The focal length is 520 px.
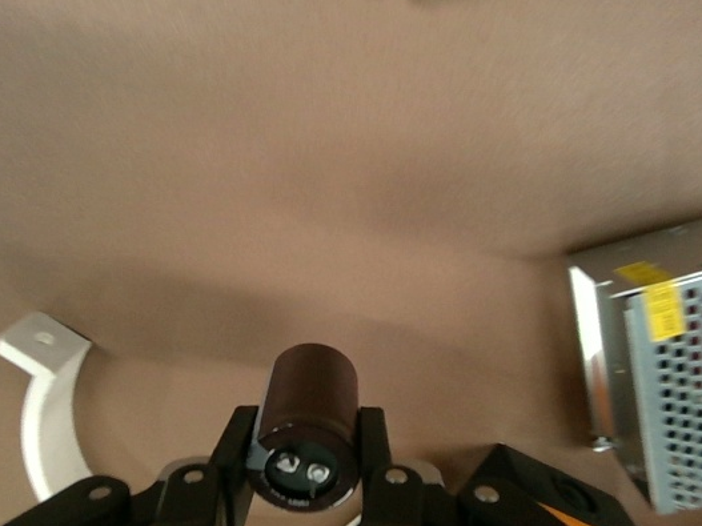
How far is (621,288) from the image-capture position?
0.568ft

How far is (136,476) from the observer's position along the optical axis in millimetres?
236

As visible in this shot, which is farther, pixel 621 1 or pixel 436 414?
pixel 436 414

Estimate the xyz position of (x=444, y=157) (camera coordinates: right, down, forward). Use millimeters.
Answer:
(34, -38, 189)

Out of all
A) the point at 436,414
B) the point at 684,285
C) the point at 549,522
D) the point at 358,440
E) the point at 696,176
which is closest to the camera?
the point at 549,522

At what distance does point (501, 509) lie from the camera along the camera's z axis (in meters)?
0.105

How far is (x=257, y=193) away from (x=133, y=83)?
57mm

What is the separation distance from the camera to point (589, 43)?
0.176m

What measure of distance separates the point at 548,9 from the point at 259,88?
10.1 centimetres

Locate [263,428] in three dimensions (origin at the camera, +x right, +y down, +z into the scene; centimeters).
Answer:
(-2.3, 4.3, 13.4)

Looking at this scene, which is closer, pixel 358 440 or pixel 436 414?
pixel 358 440

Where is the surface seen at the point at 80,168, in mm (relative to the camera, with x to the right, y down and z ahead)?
(-100, -35, 188)

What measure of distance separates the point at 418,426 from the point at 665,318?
10.8cm

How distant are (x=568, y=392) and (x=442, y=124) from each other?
128 millimetres

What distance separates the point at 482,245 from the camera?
20.1cm

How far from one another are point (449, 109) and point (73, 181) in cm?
14.1

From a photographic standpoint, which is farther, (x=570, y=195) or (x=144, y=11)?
(x=570, y=195)

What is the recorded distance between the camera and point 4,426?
0.226 m

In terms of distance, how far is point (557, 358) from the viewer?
218 millimetres

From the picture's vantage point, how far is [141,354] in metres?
0.215

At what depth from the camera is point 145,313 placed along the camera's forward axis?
20.8cm

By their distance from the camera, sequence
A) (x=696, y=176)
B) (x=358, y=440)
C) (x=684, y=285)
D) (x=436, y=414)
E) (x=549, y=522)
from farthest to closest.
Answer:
(x=436, y=414)
(x=696, y=176)
(x=684, y=285)
(x=358, y=440)
(x=549, y=522)

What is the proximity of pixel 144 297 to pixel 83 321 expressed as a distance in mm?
29
